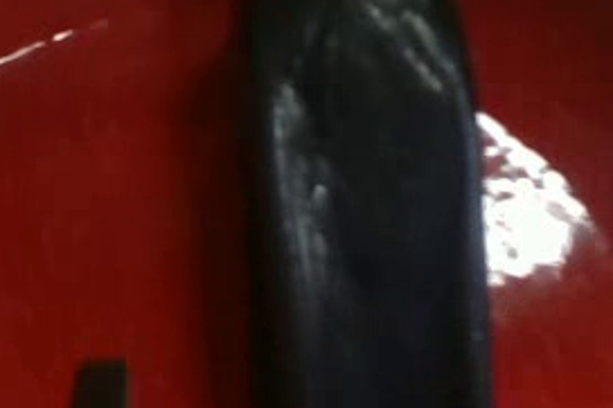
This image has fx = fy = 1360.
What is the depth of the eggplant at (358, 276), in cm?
22.9
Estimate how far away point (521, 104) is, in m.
0.264
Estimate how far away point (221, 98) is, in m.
0.262
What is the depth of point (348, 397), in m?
0.221
